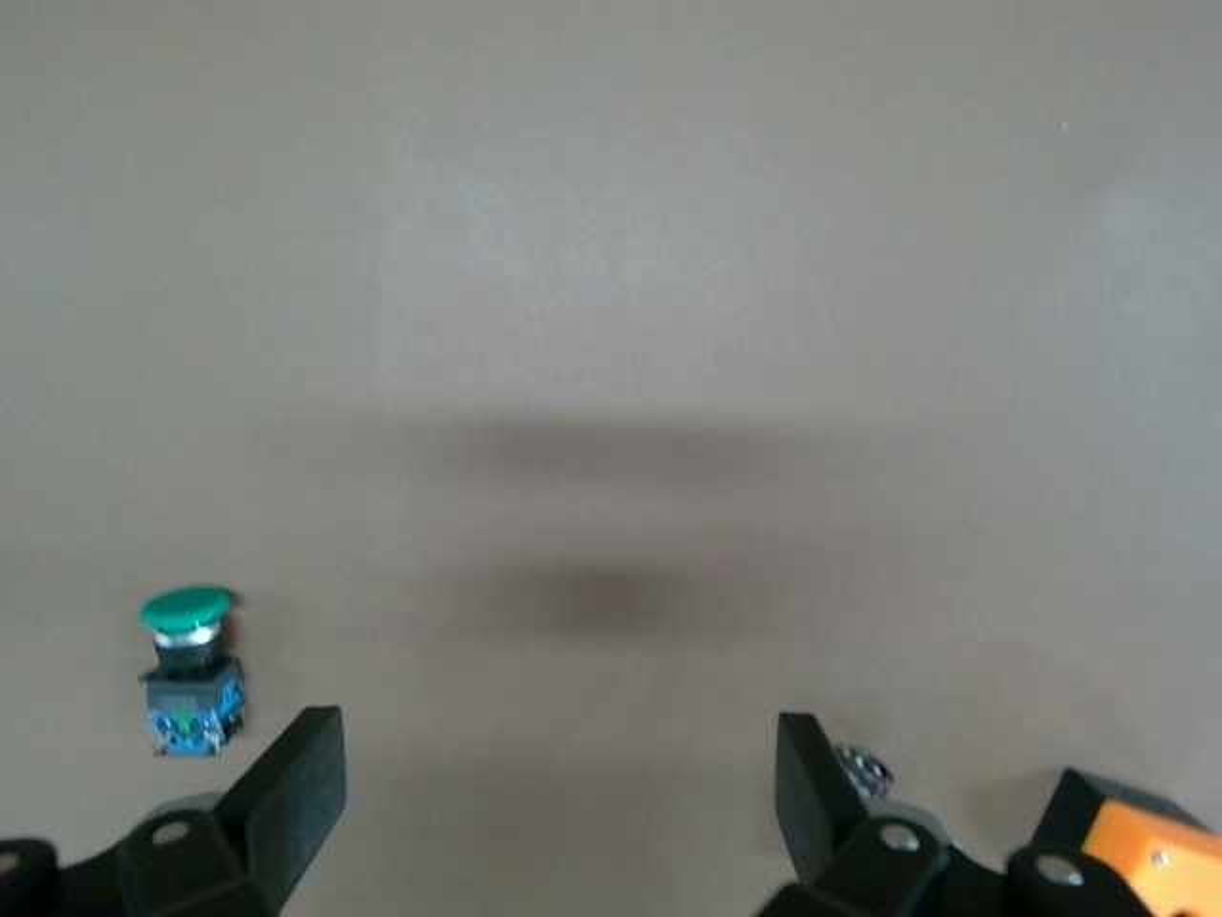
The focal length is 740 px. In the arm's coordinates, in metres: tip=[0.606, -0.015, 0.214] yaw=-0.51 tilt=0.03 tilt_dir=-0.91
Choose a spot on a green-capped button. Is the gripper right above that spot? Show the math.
Green-capped button: pixel (184, 610)
Spot straight below the gripper: (578, 524)
Offset right in the picture ≈ -0.190 m
Offset up in the picture ≈ -0.034 m
Picture right, in the arm's axes = (cos(yaw), sin(yaw)) = (cos(-0.51), sin(-0.51)) = (0.873, -0.488)
Picture up, in the arm's axes = (-sin(yaw), cos(yaw)) = (0.488, 0.873)
Move = offset right * picture right + offset up * picture up = -0.190 * (0.873, -0.488) + (-0.034) * (0.488, 0.873) = (-0.182, 0.063) m
Target = tip + move = (0.606, -0.015) + (-0.182, 0.063) = (0.424, 0.048) m
Distance to move = sqrt((-0.182)^2 + 0.063^2) = 0.193 m
Lined up (within 0.02 m)? 0.193 >= 0.02, so no
